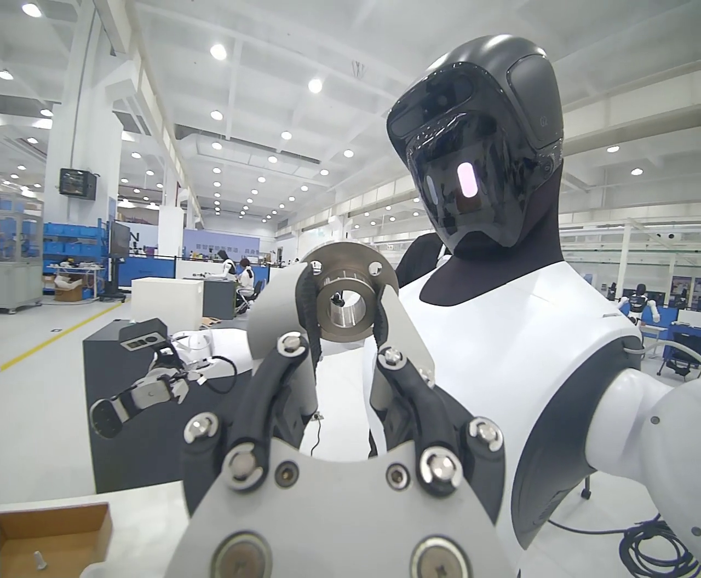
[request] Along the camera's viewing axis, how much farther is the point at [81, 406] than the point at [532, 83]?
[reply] 1.71 m
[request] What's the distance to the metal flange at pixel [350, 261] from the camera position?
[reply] 0.13 m
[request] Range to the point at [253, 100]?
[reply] 5.94 m
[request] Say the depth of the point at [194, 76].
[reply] 5.35 m
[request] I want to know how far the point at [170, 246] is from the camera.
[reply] 6.79 m
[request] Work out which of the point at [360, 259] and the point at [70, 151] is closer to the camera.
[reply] the point at [360, 259]
